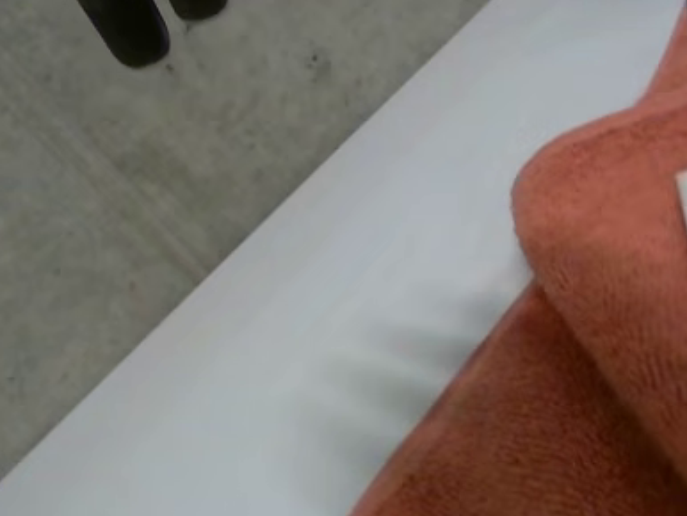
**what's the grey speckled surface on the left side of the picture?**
a concrete floor

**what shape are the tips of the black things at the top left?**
rounded

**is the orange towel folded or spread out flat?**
folded

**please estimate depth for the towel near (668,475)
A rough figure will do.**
About 142 millimeters.

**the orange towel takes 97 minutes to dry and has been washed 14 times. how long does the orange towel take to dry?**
it takes 97 minutes to dry.

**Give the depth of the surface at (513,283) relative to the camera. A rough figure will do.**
About 274 millimeters.

